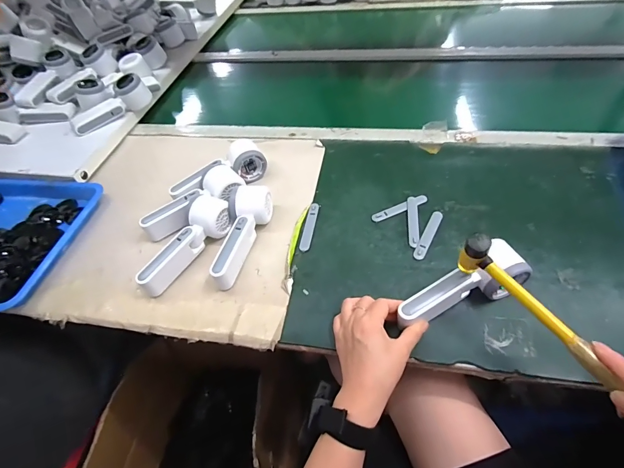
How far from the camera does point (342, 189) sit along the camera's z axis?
1.910 feet

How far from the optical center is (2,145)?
2.277 ft

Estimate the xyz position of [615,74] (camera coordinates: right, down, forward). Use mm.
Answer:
(1095, -576, 1249)

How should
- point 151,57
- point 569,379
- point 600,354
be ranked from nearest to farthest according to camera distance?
1. point 600,354
2. point 569,379
3. point 151,57

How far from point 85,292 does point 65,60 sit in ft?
2.030

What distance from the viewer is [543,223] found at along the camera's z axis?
49.6 cm

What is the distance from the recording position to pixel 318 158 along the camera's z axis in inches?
25.04

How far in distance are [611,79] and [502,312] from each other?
138.7 cm

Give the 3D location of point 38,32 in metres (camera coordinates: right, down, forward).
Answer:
(-0.634, -0.468, 0.812)

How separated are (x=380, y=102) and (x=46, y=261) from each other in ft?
5.091

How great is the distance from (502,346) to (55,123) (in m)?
0.914

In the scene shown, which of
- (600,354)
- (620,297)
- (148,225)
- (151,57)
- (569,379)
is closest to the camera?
(600,354)

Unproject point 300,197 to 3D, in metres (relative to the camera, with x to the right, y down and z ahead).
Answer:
(-0.019, -0.060, 0.574)

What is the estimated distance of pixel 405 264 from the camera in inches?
18.72

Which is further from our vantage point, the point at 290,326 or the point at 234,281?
the point at 234,281

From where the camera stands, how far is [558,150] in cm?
57.9

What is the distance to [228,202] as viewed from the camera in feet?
1.701

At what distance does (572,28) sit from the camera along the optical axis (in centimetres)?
142.0

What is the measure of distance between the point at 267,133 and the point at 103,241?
35.2cm

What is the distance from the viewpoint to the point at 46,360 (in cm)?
58.7

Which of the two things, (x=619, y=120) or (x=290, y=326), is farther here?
(x=619, y=120)

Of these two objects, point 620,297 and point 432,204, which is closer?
point 620,297

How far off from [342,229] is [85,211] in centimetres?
43.5
